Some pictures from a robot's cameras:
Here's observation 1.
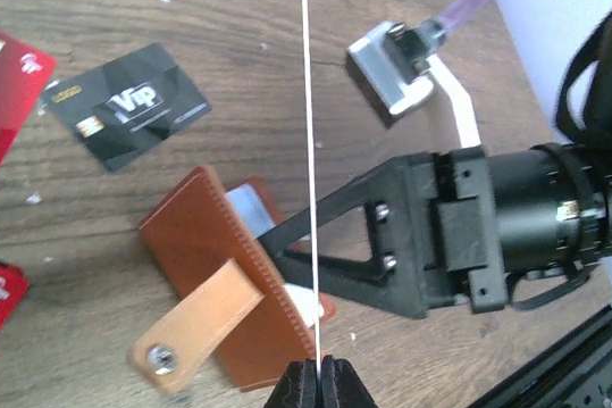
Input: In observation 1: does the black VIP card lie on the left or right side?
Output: left
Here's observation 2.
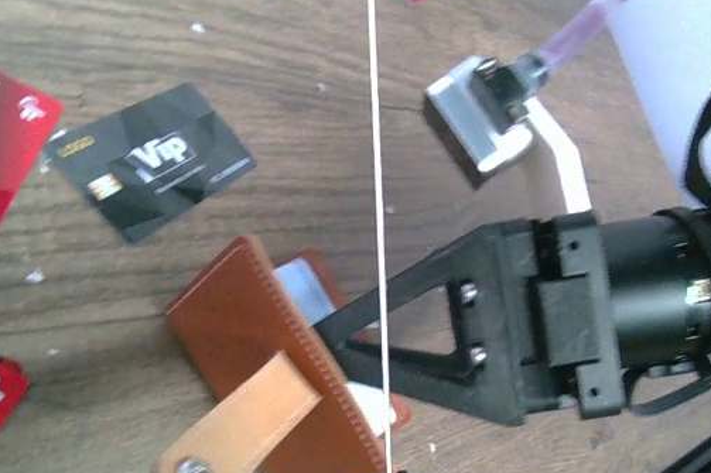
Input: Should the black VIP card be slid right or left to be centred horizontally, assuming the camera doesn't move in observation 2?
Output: right
